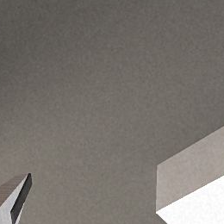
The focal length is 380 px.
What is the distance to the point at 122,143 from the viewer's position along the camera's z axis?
31.0 cm

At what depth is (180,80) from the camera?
0.897ft

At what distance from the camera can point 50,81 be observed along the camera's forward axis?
0.287 meters

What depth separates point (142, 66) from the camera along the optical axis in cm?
27.1

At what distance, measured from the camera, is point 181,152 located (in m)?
0.306

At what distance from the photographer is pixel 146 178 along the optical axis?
1.072 ft

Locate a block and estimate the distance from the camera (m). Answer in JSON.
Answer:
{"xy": [211, 189], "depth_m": 0.258}

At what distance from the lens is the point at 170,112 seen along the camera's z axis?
28.9cm
